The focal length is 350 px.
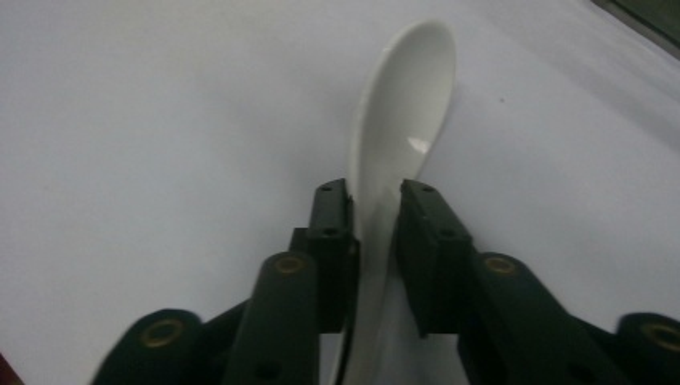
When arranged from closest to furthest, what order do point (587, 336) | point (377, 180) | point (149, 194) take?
point (587, 336), point (377, 180), point (149, 194)

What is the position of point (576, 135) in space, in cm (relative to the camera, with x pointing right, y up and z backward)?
(8.4, 2.0, -12.3)

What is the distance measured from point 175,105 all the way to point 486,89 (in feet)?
0.37

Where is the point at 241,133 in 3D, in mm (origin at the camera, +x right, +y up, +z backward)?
(-34, 20, -122)

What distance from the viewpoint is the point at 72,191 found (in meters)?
0.12

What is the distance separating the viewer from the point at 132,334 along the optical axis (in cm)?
5.5

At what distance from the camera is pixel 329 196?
0.286ft

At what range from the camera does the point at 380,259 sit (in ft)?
0.30

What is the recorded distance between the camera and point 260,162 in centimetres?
11.9

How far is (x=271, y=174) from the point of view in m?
0.12

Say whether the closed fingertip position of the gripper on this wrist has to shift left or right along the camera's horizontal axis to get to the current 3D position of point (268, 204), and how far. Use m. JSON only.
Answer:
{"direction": "left", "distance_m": 0.032}

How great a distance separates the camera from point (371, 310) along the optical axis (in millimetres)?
88

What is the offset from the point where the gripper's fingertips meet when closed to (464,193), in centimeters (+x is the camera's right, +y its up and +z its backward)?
(3.3, 0.6, -0.4)

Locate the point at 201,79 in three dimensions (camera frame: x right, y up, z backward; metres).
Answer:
(-0.051, 0.041, -0.127)

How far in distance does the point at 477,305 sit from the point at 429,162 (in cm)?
5.8

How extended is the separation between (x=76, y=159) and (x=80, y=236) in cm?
2.7

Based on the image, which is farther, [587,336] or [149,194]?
[149,194]

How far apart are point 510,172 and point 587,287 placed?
0.04 meters

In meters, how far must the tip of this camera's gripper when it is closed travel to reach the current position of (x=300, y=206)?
0.02

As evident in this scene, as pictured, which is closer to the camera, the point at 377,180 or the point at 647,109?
the point at 377,180

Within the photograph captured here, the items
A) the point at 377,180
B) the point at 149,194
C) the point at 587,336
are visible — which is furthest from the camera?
the point at 149,194

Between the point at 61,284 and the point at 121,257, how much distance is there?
0.062 feet

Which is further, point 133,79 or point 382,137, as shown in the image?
point 133,79

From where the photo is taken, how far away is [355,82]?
12.8cm

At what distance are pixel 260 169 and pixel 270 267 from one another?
0.06m

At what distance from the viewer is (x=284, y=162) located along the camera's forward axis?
0.389 feet

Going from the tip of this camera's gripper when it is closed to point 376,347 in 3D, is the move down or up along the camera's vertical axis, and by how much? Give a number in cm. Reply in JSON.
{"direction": "down", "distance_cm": 3.4}
